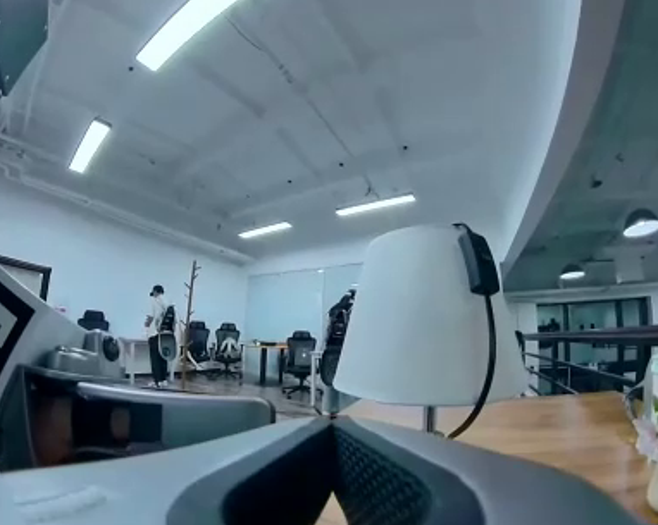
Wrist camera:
[INFO] distance camera to the lamp @ [417, 317]: 0.21 m.
[INFO] distance camera to the point at [388, 272]: 0.25 m.
[INFO] distance camera to the point at [436, 186]: 4.34 m.
[INFO] distance camera to the point at [159, 98]: 2.66 m.
[INFO] distance camera to the point at [488, 174]: 3.70 m.
[INFO] distance camera to the point at [147, 88]: 2.47 m.
[INFO] depth to the point at [350, 179]: 4.44 m.
